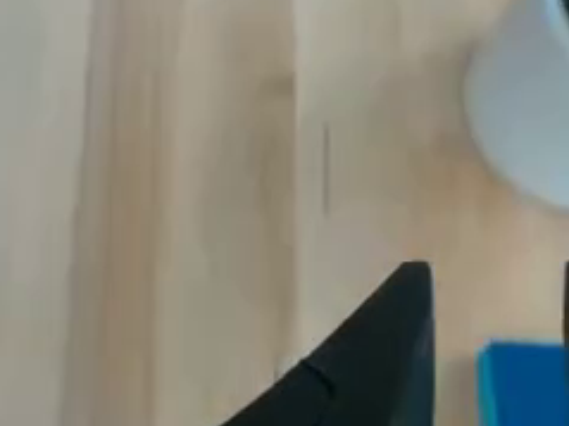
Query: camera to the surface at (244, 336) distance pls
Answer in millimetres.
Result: Approx. 264mm
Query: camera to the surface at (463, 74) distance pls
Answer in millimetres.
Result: Approx. 328mm
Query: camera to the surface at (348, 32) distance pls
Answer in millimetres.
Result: Approx. 325mm
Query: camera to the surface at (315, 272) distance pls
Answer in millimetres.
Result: Approx. 278mm
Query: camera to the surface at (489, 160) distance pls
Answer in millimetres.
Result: Approx. 312mm
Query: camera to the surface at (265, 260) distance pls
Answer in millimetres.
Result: Approx. 277mm
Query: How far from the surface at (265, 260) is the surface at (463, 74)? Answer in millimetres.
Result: Approx. 124mm
